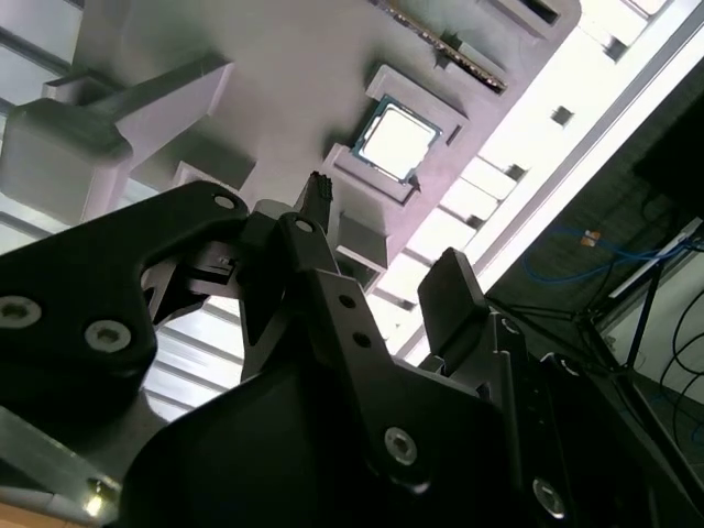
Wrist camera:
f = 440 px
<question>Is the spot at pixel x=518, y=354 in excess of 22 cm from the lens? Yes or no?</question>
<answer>no</answer>
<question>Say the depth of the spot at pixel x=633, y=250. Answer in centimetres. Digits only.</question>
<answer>126.3</answer>
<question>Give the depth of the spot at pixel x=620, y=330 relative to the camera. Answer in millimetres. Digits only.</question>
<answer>1234</answer>
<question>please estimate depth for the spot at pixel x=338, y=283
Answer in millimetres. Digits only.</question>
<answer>97</answer>
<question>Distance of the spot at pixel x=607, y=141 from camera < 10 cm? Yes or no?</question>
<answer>no</answer>
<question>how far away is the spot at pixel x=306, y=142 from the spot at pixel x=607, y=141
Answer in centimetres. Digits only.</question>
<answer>17.8</answer>
